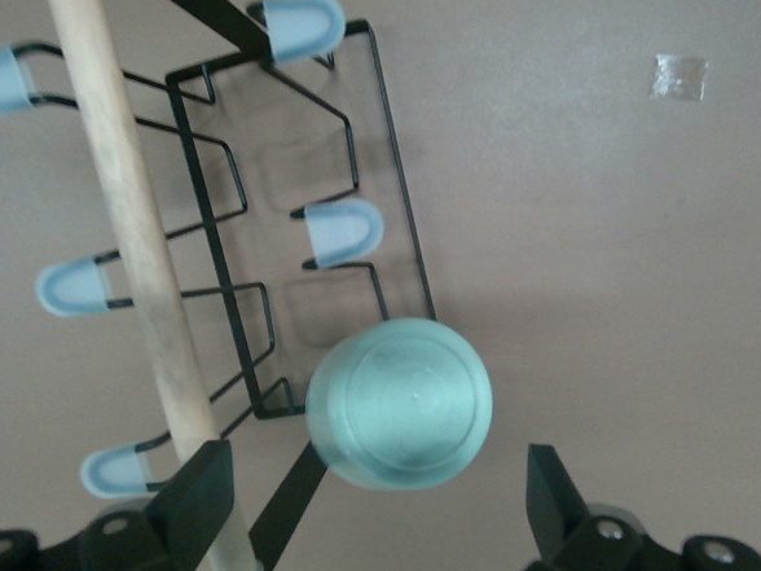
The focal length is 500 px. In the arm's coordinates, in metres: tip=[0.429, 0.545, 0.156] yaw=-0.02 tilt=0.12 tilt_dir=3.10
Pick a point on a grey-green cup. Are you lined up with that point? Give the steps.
Grey-green cup: at (397, 404)
Going straight down, the gripper lands at: (402, 408)
Gap right in the picture ~ -0.002 m
Gap up in the picture ~ 0.001 m
Picture right, in the arm's axes = (cos(yaw), sin(yaw)) = (cos(-0.02), sin(-0.02)) = (1.000, -0.020)
Picture up, in the arm's axes = (-sin(yaw), cos(yaw)) = (0.020, 1.000)
Move = gap right * picture right + gap up * picture up = -0.002 * (1.000, -0.020) + 0.001 * (0.020, 1.000) = (-0.002, 0.001) m
Goal = tip + move = (0.429, 0.545) + (-0.002, 0.001) = (0.427, 0.546) m
Distance to move = sqrt((-0.002)**2 + 0.001**2) = 0.002 m
Lined up (within 0.02 m)? 0.002 < 0.02, so yes
